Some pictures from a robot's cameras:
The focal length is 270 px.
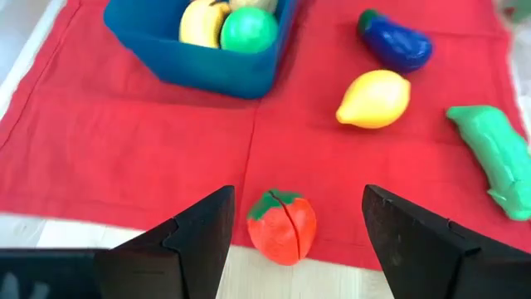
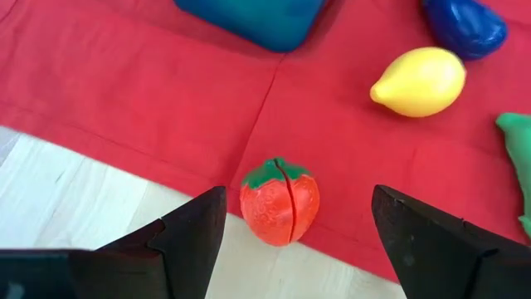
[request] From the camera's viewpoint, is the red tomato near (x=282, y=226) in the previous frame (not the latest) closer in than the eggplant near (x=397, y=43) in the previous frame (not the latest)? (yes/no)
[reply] yes
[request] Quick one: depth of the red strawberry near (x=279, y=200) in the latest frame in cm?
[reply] 12.7 cm
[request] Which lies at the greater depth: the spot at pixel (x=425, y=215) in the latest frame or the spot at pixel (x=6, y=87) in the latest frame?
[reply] the spot at pixel (x=6, y=87) in the latest frame
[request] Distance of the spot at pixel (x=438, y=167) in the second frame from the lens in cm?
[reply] 17.6 cm
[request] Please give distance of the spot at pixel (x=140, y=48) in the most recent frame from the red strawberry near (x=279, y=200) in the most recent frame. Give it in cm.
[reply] 14.9 cm
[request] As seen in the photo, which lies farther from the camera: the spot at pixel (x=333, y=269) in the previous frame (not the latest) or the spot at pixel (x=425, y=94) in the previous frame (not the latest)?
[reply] the spot at pixel (x=425, y=94) in the previous frame (not the latest)
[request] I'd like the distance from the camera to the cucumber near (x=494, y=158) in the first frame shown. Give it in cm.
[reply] 19.3 cm
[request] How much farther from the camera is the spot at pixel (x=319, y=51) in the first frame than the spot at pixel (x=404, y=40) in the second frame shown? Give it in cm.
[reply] 4.7 cm
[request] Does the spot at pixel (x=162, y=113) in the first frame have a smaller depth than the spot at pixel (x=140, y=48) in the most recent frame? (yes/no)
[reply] no
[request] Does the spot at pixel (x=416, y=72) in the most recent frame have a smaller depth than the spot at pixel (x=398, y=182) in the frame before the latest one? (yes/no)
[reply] yes
